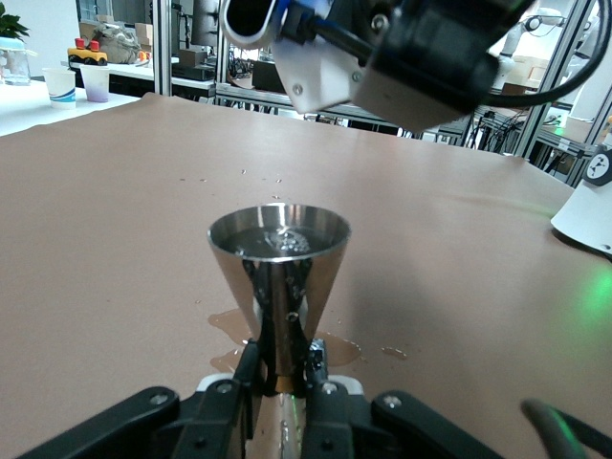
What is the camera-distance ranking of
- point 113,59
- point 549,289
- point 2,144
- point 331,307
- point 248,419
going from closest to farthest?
point 248,419, point 331,307, point 549,289, point 2,144, point 113,59

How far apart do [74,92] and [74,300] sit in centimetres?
82.0

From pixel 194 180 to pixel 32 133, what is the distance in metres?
0.350

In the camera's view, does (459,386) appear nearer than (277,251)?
No

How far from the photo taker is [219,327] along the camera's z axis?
297mm

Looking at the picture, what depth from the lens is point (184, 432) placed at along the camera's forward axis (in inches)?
3.57

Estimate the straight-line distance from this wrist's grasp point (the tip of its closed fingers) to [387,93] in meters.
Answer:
0.134

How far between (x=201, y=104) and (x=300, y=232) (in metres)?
1.147

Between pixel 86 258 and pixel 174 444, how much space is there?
0.996 feet

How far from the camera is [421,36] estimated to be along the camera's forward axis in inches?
5.62

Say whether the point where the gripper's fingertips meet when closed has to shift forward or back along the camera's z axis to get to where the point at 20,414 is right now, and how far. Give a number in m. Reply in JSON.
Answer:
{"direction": "forward", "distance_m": 0.046}

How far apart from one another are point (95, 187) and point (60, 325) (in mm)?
281

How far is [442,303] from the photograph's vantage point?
0.374 m

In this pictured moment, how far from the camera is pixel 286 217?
141 millimetres

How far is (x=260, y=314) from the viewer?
0.117 m

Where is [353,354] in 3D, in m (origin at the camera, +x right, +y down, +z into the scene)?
(0.035, 0.095, 0.293)

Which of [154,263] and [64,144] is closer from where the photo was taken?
[154,263]

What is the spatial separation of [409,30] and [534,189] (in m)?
0.837

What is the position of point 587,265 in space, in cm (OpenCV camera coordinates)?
(38.8, 4.4, 51.2)

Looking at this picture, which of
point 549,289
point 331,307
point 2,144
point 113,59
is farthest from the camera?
point 113,59

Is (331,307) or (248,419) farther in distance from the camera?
(331,307)

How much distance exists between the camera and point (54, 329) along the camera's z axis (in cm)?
26.8

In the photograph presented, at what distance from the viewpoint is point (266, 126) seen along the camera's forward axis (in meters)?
1.015

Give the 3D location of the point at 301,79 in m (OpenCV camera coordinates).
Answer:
(-0.004, -0.093, 0.223)

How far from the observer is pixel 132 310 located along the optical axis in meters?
0.299

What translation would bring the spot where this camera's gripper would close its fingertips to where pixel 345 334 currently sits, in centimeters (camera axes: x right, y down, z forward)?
(4.1, 2.2, 14.8)

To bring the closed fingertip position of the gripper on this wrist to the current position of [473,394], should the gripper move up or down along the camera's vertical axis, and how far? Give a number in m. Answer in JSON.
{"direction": "down", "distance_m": 0.057}
